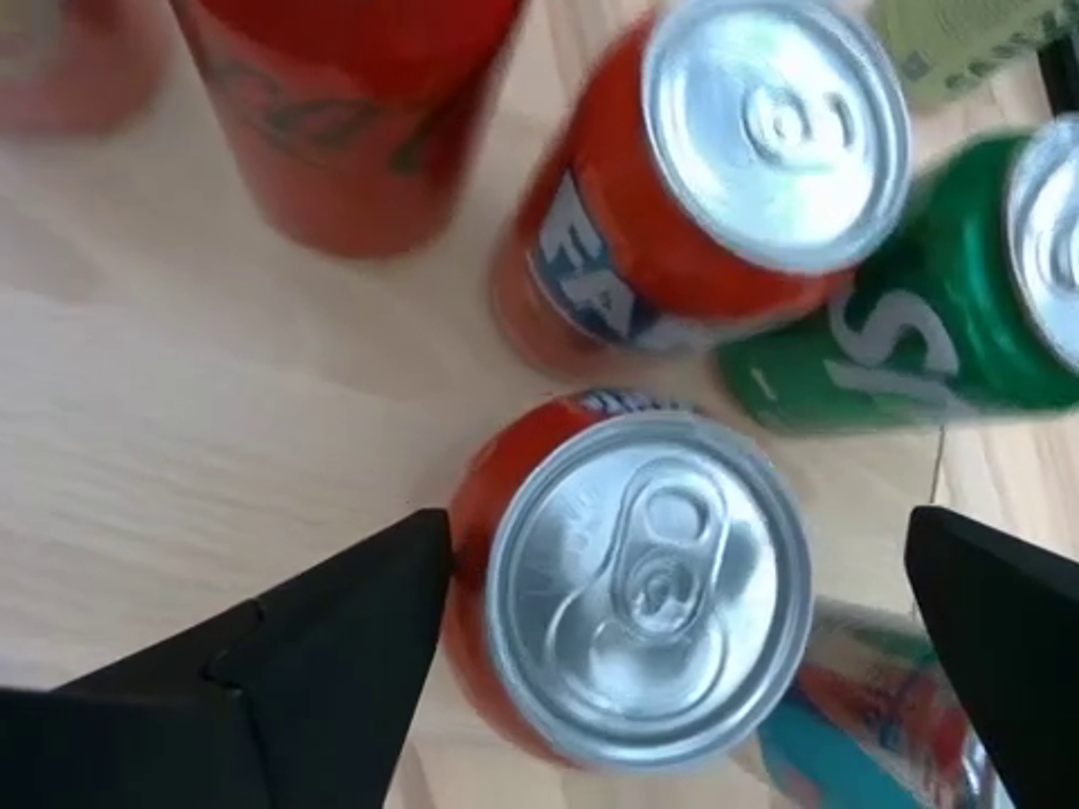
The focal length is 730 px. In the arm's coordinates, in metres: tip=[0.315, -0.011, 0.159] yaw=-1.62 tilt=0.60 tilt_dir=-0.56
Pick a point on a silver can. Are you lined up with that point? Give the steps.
Silver can: at (648, 580)
Going straight down, the gripper lands at: (678, 534)
Offset right in the image ≈ -0.005 m
Offset up in the image ≈ -0.007 m
Image right, in the arm's axes = (cos(yaw), sin(yaw)) = (cos(-1.62), sin(-1.62)) = (-0.049, -0.999)
Image up, in the arm's axes = (-sin(yaw), cos(yaw)) = (0.999, -0.049)
Move = offset right × image right + offset up × image up = -0.005 × (-0.049, -0.999) + (-0.007) × (0.999, -0.049) = (-0.007, 0.005) m
Target = tip + move = (0.315, -0.011) + (-0.007, 0.005) = (0.308, -0.006) m
Distance to move = √((-0.007)² + 0.005²) = 0.009 m
Lined up (within 0.02 m)? 0.009 < 0.02, so yes
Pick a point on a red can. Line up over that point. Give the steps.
Red can: at (351, 82)
Going straight down, the gripper lands at: (678, 534)
Offset right in the image ≈ -0.053 m
Offset up in the image ≈ 0.073 m
Image right, in the arm's axes = (cos(yaw), sin(yaw)) = (cos(-1.62), sin(-1.62)) = (-0.049, -0.999)
Image up, in the arm's axes = (-sin(yaw), cos(yaw)) = (0.999, -0.049)
Move = offset right × image right + offset up × image up = -0.053 × (-0.049, -0.999) + 0.073 × (0.999, -0.049) = (0.076, 0.049) m
Target = tip + move = (0.315, -0.011) + (0.076, 0.049) = (0.391, 0.038) m
Distance to move = √(0.076² + 0.049²) = 0.090 m
Lined up to begin with (within 0.02 m)? 0.090 ≥ 0.02, so no
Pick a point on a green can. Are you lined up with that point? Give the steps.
Green can: at (1017, 306)
Going straight down, the gripper lands at: (678, 534)
Offset right in the image ≈ 0.074 m
Offset up in the image ≈ 0.045 m
Image right, in the arm's axes = (cos(yaw), sin(yaw)) = (cos(-1.62), sin(-1.62)) = (-0.049, -0.999)
Image up, in the arm's axes = (-sin(yaw), cos(yaw)) = (0.999, -0.049)
Move = offset right × image right + offset up × image up = 0.074 × (-0.049, -0.999) + 0.045 × (0.999, -0.049) = (0.041, -0.076) m
Target = tip + move = (0.315, -0.011) + (0.041, -0.076) = (0.356, -0.087) m
Distance to move = √(0.041² + (-0.076)²) = 0.086 m
Lined up (within 0.02 m)? 0.086 ≥ 0.02, so no
